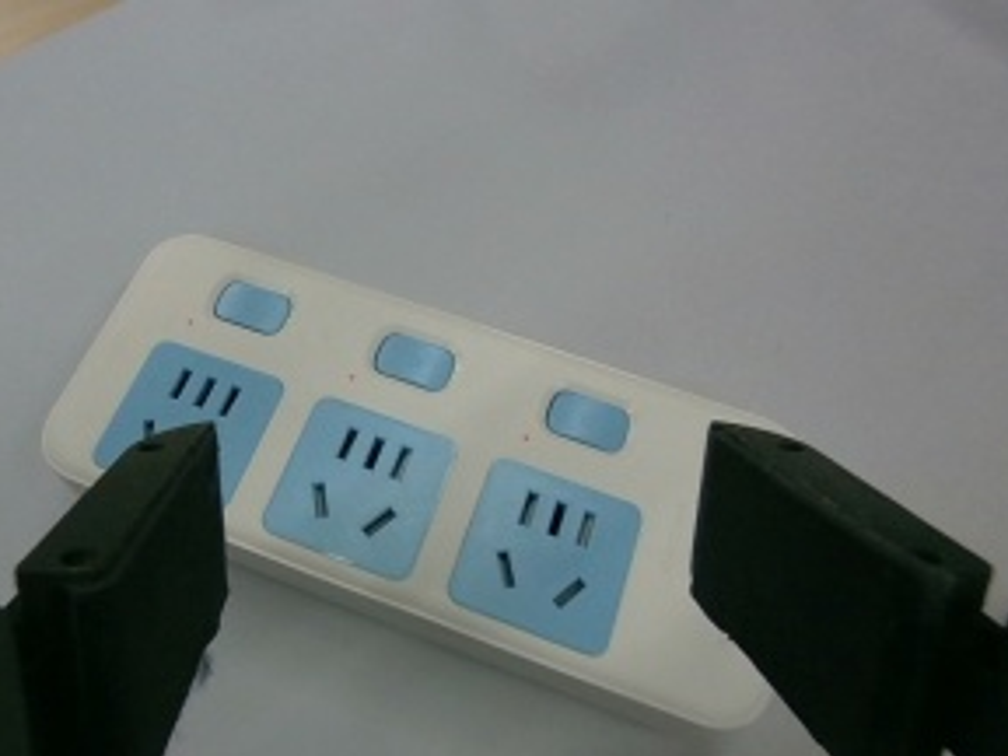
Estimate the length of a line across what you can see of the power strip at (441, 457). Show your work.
Real span ≈ 7.1 cm
Edges: (388, 616), (485, 327)
Span in pixels = √((485 − 388)² + (616 − 327)²) = 305 px
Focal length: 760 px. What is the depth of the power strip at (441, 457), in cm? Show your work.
Distance from the camera = focal length × real span ÷ span in pixels = 760 × 7.1 ÷ 305 = 17.7 cm
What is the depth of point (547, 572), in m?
0.161
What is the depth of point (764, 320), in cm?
22.0
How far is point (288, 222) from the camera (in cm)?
23.4
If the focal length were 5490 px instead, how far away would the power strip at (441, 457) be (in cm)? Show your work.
Distance from the camera = focal length × real span ÷ span in pixels = 5490 × 7.1 ÷ 305 = 127.8 cm
